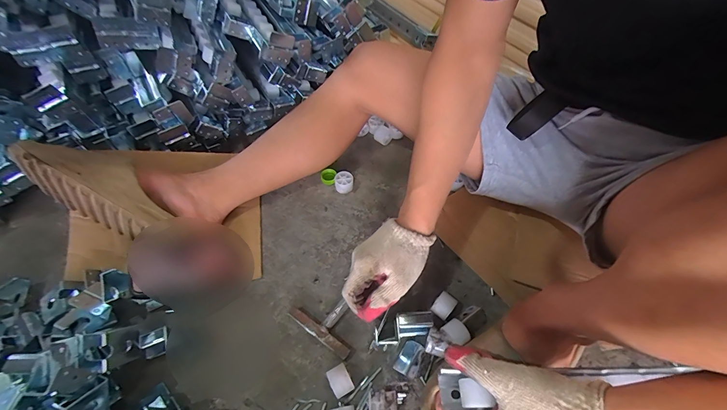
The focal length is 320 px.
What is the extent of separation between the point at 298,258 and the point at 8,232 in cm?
54.8

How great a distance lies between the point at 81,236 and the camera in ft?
1.73

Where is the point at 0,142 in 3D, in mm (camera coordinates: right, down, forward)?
(-597, -102, 532)

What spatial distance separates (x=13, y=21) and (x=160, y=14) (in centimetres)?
23.0

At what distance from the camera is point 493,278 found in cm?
50.2

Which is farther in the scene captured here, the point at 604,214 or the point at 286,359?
the point at 286,359

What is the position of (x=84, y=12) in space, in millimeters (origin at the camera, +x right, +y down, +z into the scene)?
(-502, -345, 582)

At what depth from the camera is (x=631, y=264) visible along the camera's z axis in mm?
259

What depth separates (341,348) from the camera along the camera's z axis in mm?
446

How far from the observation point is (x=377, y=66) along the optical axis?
563 mm

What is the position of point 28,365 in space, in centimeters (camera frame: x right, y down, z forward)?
(-38.6, 18.5, 37.4)

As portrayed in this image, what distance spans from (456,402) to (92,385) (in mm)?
419

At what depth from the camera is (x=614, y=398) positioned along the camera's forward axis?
254 mm

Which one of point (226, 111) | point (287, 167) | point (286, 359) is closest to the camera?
point (286, 359)

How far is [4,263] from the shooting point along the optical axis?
0.53 meters

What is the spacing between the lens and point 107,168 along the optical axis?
47.0 centimetres

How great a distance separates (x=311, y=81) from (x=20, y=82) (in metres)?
0.52

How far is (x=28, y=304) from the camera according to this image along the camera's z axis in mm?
496

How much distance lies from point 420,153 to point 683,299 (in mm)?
272

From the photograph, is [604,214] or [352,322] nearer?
[604,214]

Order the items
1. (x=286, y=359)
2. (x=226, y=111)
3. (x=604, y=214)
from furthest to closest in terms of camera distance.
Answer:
1. (x=226, y=111)
2. (x=286, y=359)
3. (x=604, y=214)

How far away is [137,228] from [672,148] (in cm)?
65.7

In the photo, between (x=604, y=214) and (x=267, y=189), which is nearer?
(x=604, y=214)
